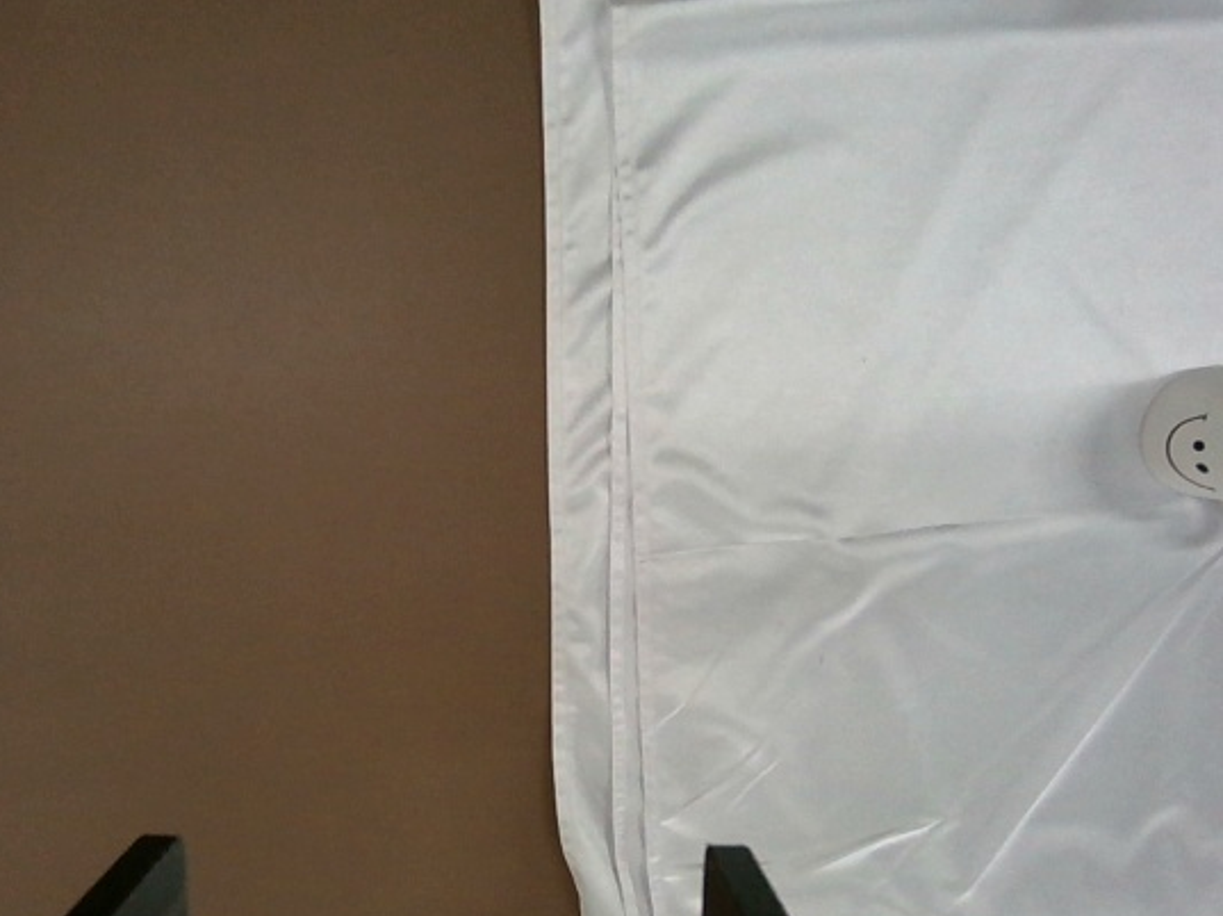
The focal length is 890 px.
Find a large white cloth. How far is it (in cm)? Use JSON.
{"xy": [887, 263], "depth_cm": 58.3}
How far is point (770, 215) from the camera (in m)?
0.58
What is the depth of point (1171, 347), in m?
0.59
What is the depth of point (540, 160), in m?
0.57
